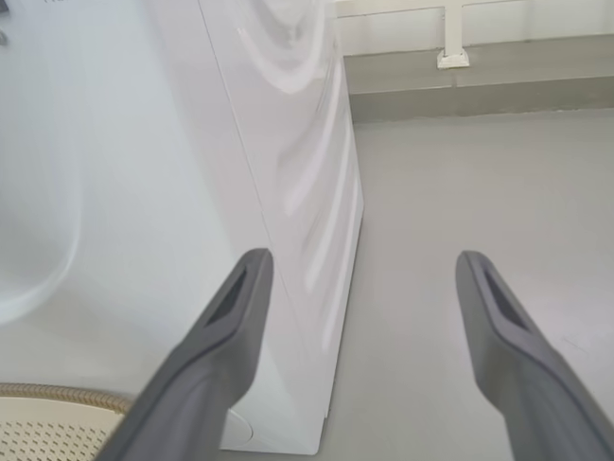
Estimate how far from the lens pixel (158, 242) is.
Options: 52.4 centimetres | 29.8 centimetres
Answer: 29.8 centimetres
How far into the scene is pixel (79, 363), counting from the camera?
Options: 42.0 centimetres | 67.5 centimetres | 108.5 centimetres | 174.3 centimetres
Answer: 42.0 centimetres
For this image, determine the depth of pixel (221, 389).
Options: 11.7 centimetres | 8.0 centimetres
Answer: 8.0 centimetres
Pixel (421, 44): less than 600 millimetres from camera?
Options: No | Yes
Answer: No
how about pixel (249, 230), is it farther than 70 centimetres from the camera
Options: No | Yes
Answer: No
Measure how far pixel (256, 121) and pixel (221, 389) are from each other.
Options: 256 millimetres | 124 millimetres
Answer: 256 millimetres
